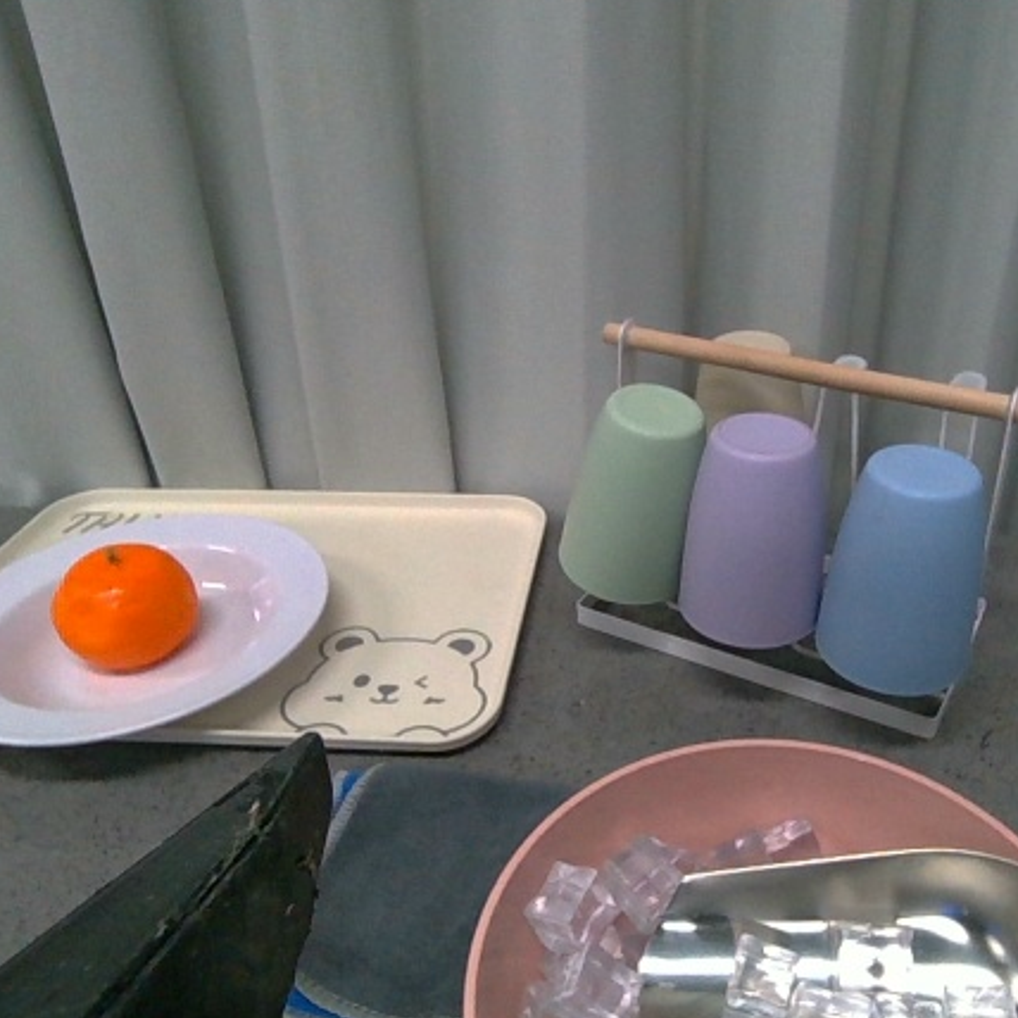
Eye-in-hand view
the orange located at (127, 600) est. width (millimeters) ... 74
